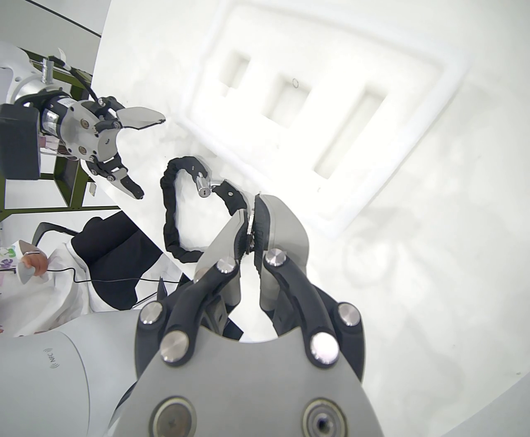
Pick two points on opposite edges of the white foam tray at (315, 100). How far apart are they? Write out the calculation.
True span: about 21.3 cm
Opposite edges: (244, 173), (361, 16)
Apparent span = sqrt((361 - 244)^2 + (173 - 16)^2) = 196 px
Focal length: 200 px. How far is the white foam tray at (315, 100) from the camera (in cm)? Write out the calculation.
Distance from the camera = focal length * true span / apparent span = 200 * 21.3 / 196 = 21.7 cm
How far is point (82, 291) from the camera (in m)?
0.712
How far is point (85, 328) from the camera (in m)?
0.370
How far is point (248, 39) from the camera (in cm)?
25.2
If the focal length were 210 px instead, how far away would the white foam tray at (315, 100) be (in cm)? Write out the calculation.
Distance from the camera = focal length * true span / apparent span = 210 * 21.3 / 196 = 22.8 cm
